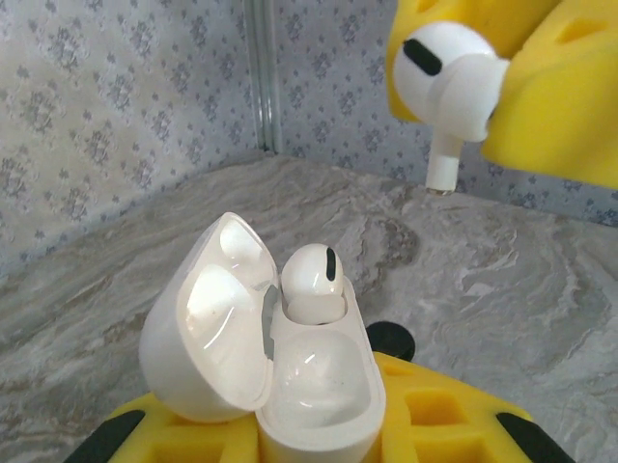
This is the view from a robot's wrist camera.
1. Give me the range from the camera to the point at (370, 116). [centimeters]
71.8 cm or so.
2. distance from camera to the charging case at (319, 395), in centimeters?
It's 6.2 cm away.
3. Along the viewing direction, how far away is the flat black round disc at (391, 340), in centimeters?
34.4 cm from the camera.
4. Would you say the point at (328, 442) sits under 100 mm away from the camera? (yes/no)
yes
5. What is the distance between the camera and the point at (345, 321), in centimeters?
About 7.5 cm from the camera.
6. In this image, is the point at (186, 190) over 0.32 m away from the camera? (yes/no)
yes
